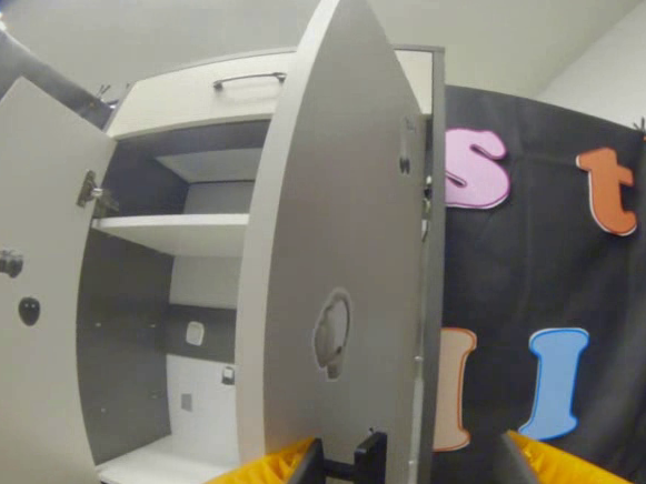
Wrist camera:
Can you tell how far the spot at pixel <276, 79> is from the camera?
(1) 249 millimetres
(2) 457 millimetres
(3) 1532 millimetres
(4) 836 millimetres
2
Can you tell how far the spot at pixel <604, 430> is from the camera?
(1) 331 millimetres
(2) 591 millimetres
2
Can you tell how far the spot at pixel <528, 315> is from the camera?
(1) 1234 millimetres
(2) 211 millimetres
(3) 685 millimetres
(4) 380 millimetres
3
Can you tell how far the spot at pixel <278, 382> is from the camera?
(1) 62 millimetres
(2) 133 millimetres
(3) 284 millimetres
2
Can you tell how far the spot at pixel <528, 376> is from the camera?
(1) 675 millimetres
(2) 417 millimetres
1
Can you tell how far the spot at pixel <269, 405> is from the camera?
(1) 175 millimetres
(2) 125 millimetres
2
